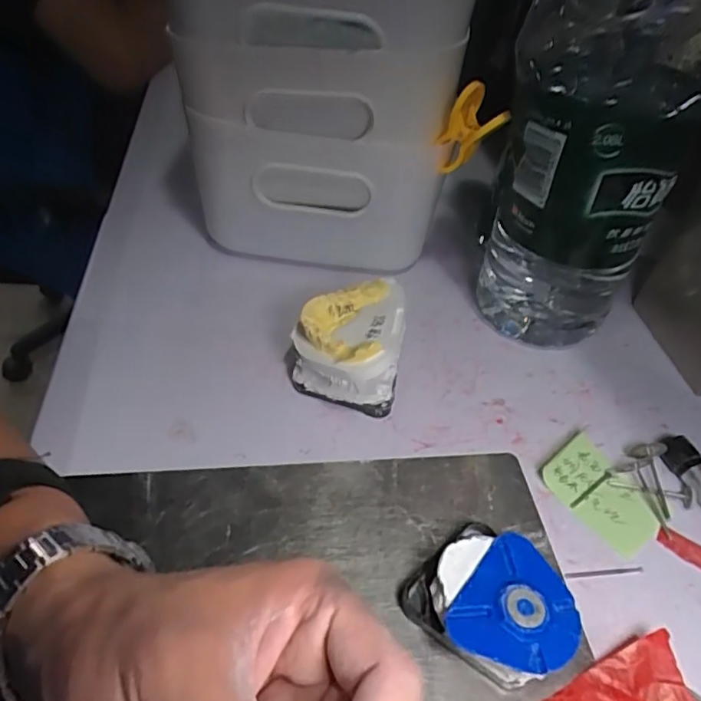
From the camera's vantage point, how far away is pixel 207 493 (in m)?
0.319

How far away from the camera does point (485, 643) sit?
0.248 metres

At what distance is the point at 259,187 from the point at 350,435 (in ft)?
0.629

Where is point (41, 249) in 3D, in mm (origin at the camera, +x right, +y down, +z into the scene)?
(-555, -181, 1013)

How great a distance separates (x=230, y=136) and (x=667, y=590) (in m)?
0.379

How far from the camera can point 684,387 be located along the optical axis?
408 millimetres

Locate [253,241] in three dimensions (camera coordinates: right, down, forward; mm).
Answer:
(-78, -88, 457)

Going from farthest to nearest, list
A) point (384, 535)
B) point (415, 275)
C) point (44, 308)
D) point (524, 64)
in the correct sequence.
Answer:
point (44, 308) → point (415, 275) → point (524, 64) → point (384, 535)

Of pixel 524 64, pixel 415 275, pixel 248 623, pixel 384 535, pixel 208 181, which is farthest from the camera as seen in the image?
pixel 415 275

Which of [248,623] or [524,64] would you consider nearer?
[248,623]

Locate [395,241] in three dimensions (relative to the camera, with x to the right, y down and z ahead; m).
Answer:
(0.036, -0.087, 0.452)

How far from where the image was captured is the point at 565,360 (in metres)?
0.418

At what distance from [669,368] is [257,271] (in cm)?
32.5

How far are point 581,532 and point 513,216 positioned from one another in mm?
203

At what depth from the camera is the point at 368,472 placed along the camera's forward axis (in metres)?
0.337

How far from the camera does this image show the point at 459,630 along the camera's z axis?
9.96 inches

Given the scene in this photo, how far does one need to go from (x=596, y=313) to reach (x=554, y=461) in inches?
5.26

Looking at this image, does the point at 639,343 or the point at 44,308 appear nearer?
the point at 639,343

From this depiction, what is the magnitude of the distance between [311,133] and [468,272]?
0.187 metres

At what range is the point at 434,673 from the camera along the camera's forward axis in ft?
0.862

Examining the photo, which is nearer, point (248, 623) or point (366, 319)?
point (248, 623)

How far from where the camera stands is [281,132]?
370 millimetres

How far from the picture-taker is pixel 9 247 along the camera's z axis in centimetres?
103.4
